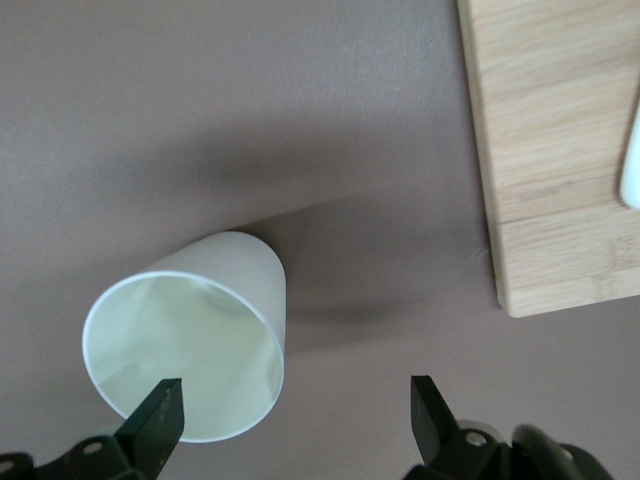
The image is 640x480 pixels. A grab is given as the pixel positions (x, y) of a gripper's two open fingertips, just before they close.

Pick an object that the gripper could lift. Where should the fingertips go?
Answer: [[115, 268], [293, 371]]

